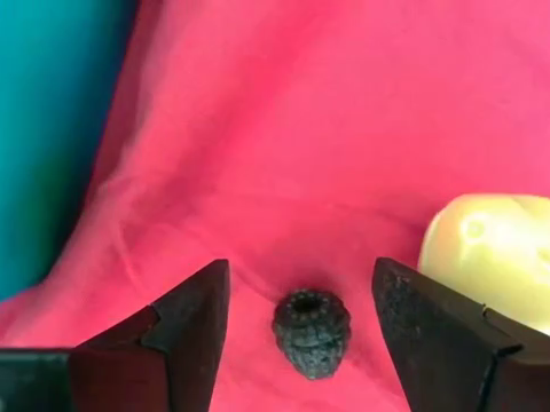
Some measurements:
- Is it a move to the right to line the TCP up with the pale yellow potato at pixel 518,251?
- Yep.
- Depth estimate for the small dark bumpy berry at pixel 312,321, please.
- 11.2 centimeters.
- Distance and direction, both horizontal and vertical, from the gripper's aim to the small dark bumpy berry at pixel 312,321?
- 0.6 centimeters right, 1.4 centimeters down.
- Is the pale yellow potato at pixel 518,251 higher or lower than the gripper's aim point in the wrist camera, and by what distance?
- 1.7 centimeters up.
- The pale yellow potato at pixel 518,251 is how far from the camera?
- 8.7 centimeters.
